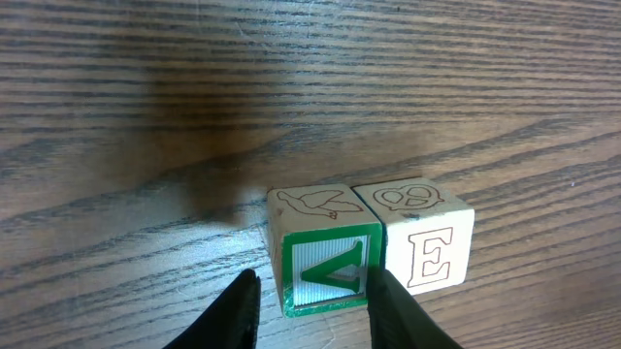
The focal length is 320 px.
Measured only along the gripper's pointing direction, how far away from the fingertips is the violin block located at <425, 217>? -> 0.009 m.
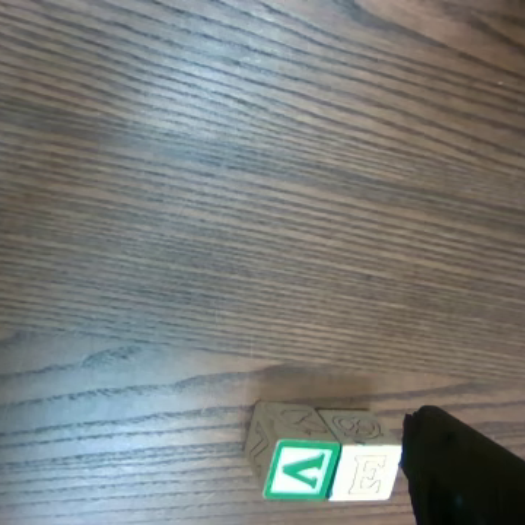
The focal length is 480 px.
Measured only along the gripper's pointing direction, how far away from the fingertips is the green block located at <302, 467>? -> 0.074 m.
